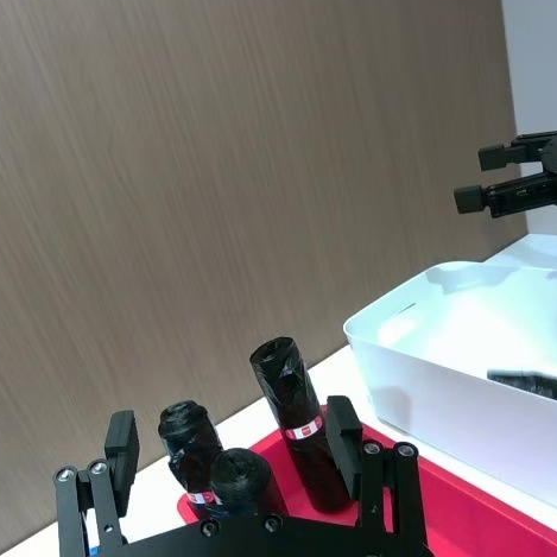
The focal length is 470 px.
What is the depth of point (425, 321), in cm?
57.4
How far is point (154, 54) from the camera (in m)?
0.52
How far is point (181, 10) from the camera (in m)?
0.52
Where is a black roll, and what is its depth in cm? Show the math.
Pixel: (277, 361)
Edge pixels: (268, 341), (336, 509)
Apparent span = √((336 - 268)² + (509 - 341)²) = 181 px
True span ≈ 16.3 cm
Distance = focal length × true span / apparent span = 470 × 16.3 / 181 = 42.3 cm
